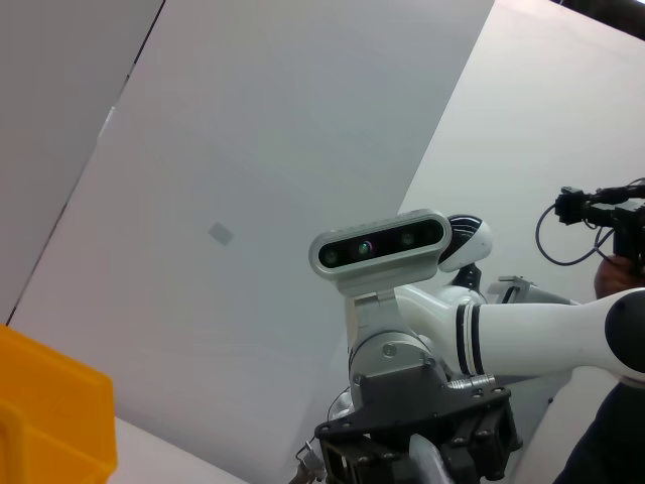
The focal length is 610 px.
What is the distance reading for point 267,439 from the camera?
0.82m

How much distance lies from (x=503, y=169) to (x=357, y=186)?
1.98m

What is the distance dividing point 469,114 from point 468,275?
0.87m

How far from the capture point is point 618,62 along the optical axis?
8.733 ft

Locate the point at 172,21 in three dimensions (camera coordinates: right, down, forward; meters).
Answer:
(-0.188, -0.295, 0.817)

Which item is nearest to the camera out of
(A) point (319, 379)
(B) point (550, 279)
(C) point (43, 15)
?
(C) point (43, 15)

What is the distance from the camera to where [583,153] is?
2656mm

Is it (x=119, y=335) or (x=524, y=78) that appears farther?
(x=524, y=78)

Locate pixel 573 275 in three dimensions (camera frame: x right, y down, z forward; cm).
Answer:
(110.5, 13.3, 264.7)

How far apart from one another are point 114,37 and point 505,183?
217.2cm

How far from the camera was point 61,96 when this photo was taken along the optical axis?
0.71m

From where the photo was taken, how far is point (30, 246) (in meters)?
0.78

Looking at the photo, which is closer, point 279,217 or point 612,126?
point 279,217

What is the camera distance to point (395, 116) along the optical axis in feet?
2.72

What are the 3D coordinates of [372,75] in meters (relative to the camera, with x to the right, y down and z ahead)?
(0.076, -0.228, 0.828)

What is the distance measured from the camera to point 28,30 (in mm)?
727

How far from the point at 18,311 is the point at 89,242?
12.6cm

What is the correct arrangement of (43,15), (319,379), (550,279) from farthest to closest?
(550,279) → (319,379) → (43,15)

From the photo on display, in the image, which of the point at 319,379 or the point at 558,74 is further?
the point at 558,74

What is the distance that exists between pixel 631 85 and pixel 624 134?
0.706ft

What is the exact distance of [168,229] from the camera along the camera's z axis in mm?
817

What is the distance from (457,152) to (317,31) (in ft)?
6.28

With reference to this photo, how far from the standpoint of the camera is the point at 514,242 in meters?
2.64
